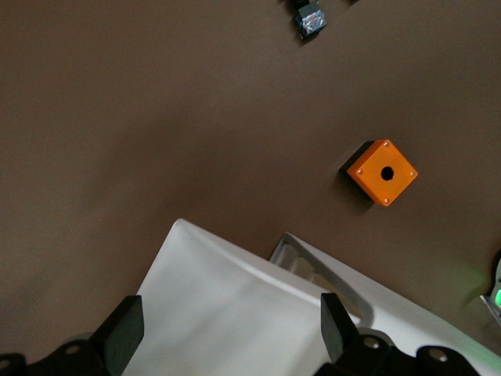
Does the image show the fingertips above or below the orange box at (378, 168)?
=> below
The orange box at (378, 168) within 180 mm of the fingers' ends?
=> no
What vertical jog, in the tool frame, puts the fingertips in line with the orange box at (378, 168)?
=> 57 mm up
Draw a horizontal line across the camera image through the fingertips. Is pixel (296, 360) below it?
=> yes
